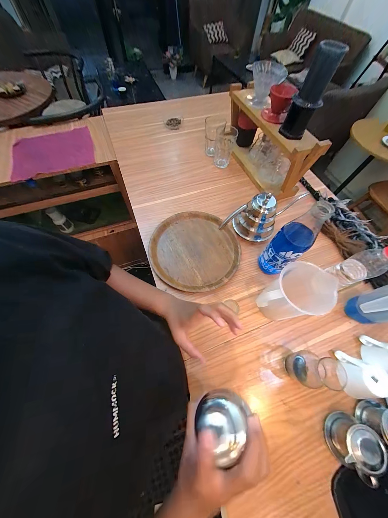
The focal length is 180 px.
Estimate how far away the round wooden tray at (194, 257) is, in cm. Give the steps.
Opposite edges: (148, 252), (241, 252)
Real size ≈ 31.0 cm
Size in pixels = 241 − 148 = 93 px
Distance = focal length × real size ÷ size in pixels = 180 × 31.0 ÷ 93 = 60.0 cm
